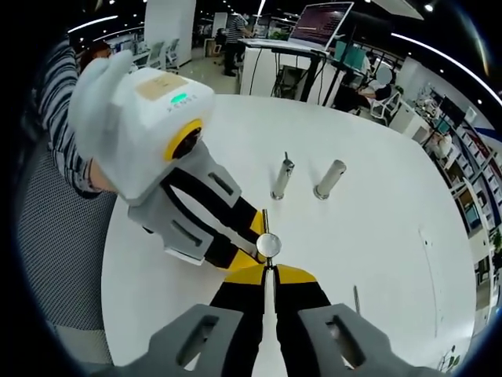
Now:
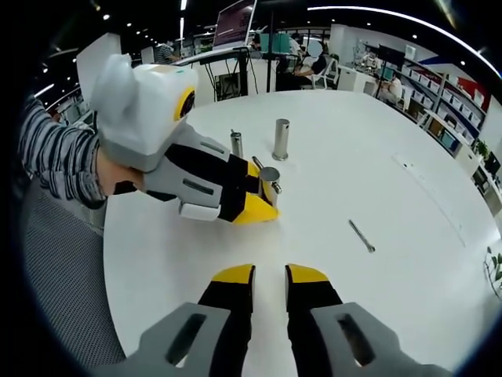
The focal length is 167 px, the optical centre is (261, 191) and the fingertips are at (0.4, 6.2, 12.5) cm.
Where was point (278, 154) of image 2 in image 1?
[319, 191]
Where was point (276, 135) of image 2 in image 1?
[327, 174]
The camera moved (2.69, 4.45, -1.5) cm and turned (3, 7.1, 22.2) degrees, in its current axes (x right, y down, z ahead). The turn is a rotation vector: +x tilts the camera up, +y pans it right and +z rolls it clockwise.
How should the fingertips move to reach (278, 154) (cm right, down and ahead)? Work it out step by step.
In image 1: (319, 191)
Lens distortion: small
Corrected for the turn = (319, 191) rotated by (-3, -7.1, -22.2) degrees = (295, 182)
Parallax in y = 182 - 154 = 28 px
Pixels from centre = 182 - 191 = -9 px
Depth = (focal length * move down - pixels from centre * move ahead) / parallax = (167 * 4.45 - (-9) * (-1.5)) / 28 = (743.15 - 13.5) / 28 = 729.65 / 28 = 26.1 cm
Right of the camera: about 2.7 cm
Down from the camera: about -6.0 cm
From the fingertips = (right, down, depth) - fingertips = (2.7, -6.0, 26.1) - (0.4, 6.2, 12.5) = (2.3, -12.2, 13.6) cm
Between the fingers? no
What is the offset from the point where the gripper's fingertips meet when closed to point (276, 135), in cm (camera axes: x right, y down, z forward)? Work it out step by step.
In image 1: (327, 174)
Lens distortion: small
Corrected for the turn = (327, 174) rotated by (-3, -7.1, -22.2) degrees = (295, 164)
Parallax in y = 164 - 135 = 29 px
Pixels from centre = 164 - 191 = -27 px
Depth = (focal length * move down - pixels from centre * move ahead) / parallax = (167 * 4.45 - (-27) * (-1.5)) / 29 = (743.15 - 40.5) / 29 = 702.65 / 29 = 24.2 cm
Right of the camera: about 2.4 cm
Down from the camera: about -8.5 cm
From the fingertips = (right, down, depth) - fingertips = (2.4, -8.5, 24.2) - (0.4, 6.2, 12.5) = (2.0, -14.7, 11.7) cm
Between the fingers? no
